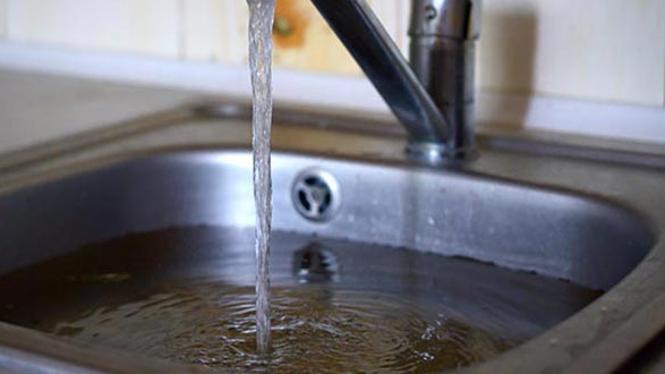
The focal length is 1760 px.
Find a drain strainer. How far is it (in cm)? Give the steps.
Position in the image: (316, 194)
Endpoints: (307, 170), (324, 220)
Span in pixels = √((324 - 307)² + (220 - 170)²) = 53 px
Physical span ≈ 3.4 cm
Depth = focal length · physical span / span in pixels = 1760 · 3.4 / 53 = 112.9 cm
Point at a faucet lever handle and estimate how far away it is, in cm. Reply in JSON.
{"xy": [440, 3], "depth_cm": 106.9}
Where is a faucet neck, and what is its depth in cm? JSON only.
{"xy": [351, 33], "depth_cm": 102.2}
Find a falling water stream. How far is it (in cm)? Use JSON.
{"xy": [262, 152], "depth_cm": 97.5}
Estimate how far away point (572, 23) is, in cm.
112.8
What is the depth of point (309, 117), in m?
1.223
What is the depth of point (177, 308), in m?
1.010
